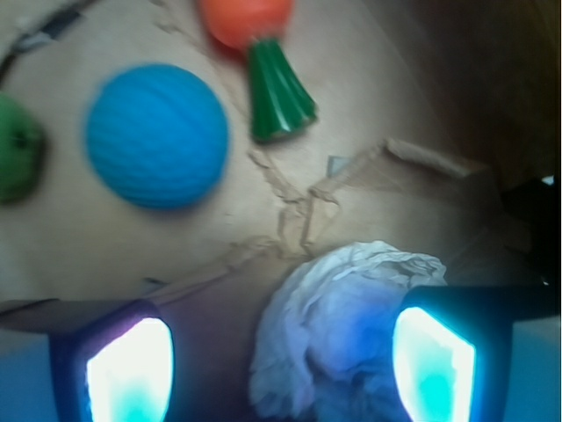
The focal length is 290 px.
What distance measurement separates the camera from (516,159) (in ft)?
0.34

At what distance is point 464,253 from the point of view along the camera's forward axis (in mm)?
107

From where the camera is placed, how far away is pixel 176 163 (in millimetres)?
71

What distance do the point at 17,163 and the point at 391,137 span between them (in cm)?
12.7

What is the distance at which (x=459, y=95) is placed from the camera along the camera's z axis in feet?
0.35

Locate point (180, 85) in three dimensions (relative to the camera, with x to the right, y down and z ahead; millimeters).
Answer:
(-22, -33, 73)

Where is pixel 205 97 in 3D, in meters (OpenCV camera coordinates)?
(-0.017, -0.032, 0.077)

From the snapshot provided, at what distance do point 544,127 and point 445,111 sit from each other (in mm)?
36

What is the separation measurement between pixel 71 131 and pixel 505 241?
163 mm

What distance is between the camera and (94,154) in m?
0.07

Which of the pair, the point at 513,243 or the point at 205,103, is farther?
the point at 513,243

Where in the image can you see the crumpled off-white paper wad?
[338,330]

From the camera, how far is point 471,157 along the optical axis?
109 mm

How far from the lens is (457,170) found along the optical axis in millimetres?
96

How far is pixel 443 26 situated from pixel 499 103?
0.118ft

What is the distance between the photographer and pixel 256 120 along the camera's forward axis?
0.10 m
